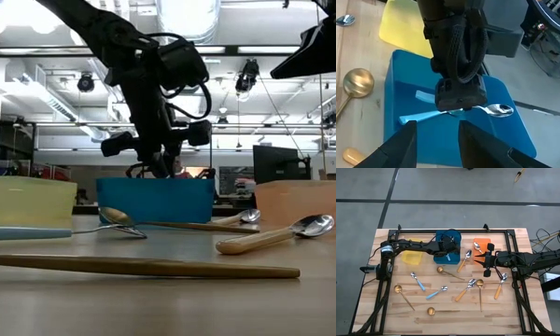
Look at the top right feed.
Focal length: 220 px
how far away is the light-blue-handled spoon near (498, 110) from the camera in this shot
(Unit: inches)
15.1in
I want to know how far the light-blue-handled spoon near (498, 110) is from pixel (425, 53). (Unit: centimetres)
22.4cm
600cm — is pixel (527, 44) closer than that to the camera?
Yes
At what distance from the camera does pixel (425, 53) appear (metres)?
0.516m
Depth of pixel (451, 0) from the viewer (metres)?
0.205m
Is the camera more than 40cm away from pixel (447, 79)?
No
